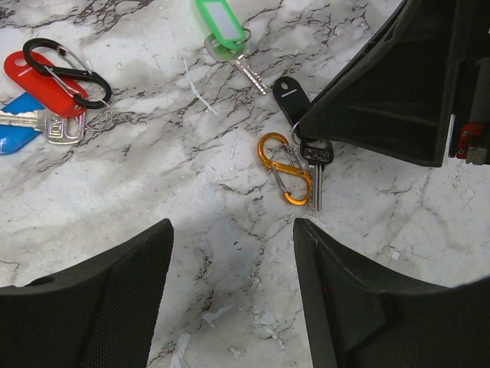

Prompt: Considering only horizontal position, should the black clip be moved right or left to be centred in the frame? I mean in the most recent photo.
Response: right

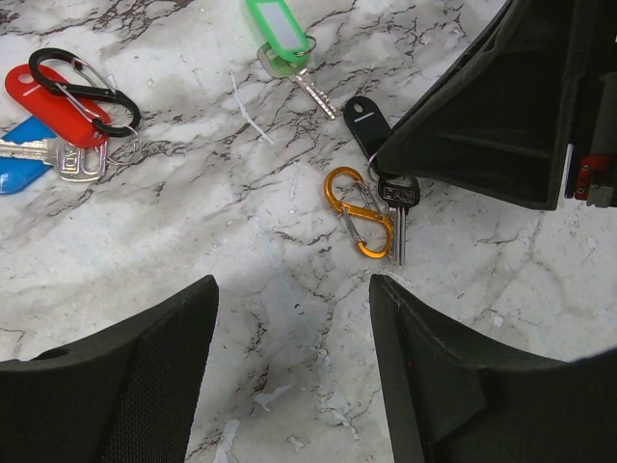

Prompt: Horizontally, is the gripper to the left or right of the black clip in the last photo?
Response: right

